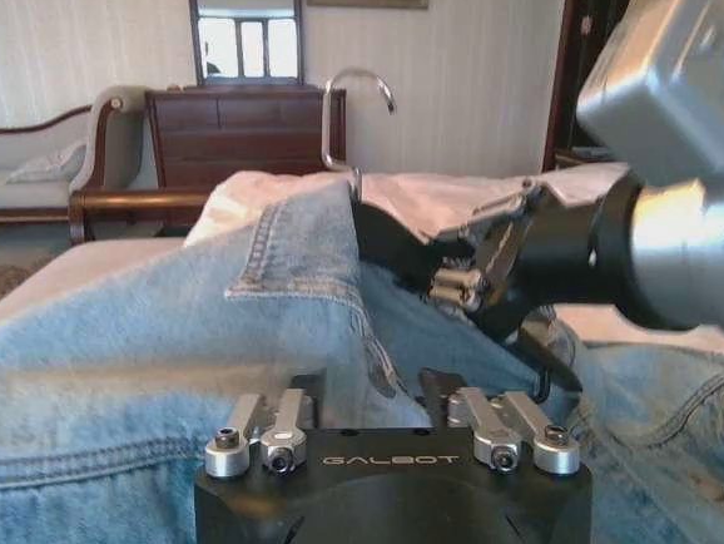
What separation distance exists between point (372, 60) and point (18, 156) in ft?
7.696

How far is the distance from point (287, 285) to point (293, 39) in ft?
10.817

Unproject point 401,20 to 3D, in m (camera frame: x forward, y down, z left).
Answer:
(3.237, -1.651, -0.258)

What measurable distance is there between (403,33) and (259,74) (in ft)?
3.249

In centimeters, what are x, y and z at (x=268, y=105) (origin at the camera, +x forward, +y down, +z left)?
(286.1, -96.8, 54.5)

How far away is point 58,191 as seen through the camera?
101.75 inches

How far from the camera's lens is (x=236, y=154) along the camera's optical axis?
292.6cm

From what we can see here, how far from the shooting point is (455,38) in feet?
10.904

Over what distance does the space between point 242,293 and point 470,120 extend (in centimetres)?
356.0

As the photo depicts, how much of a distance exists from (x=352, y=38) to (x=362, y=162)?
0.809 m

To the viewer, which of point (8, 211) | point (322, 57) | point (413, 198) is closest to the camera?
point (413, 198)

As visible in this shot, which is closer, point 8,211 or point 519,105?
point 8,211

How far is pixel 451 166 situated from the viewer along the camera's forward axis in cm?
361.0

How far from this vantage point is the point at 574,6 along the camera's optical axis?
322.2 centimetres

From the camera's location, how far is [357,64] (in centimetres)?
328.1

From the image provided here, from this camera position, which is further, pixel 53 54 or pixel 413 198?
pixel 53 54

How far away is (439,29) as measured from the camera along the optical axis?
3.290 m

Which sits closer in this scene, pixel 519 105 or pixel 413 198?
pixel 413 198

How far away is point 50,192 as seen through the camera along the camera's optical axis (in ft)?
8.451

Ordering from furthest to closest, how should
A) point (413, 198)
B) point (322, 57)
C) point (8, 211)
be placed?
point (322, 57) > point (8, 211) > point (413, 198)

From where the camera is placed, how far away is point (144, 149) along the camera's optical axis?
3.115 m

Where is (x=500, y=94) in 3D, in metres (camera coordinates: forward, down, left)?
(3.489, -1.248, -0.972)

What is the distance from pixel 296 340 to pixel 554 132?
3.669 m
